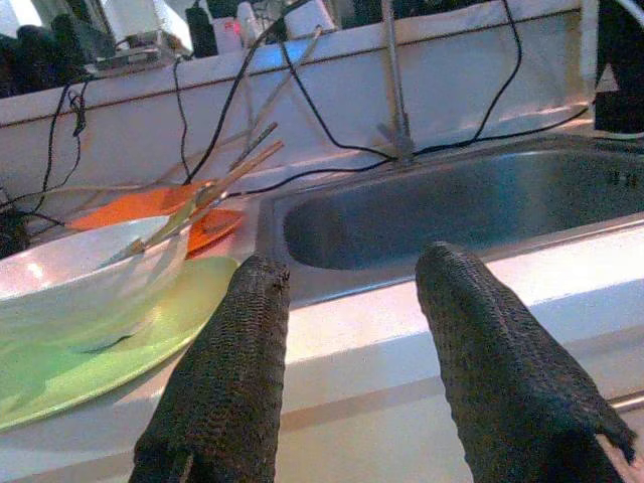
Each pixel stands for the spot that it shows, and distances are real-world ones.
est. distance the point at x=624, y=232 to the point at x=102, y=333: 15.2 inches.
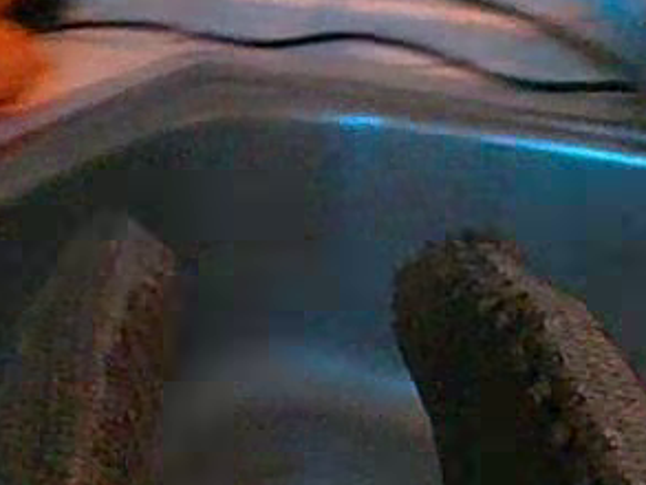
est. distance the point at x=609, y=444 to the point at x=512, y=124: 15.8 inches.
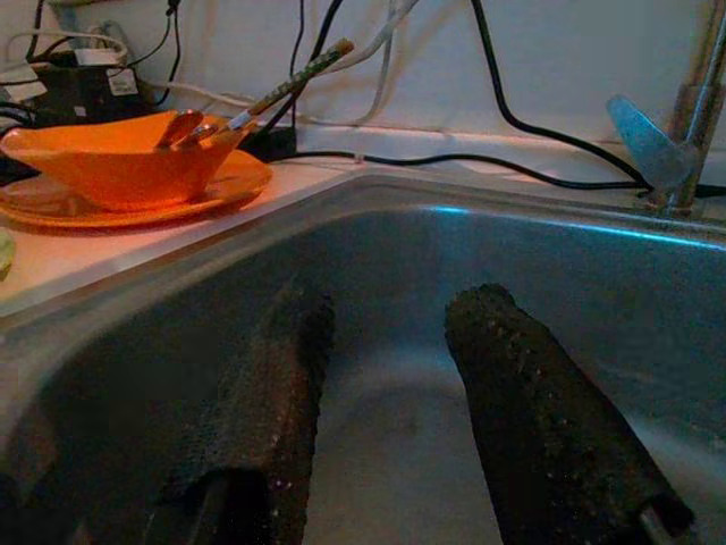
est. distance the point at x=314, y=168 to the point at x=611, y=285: 12.2 inches.
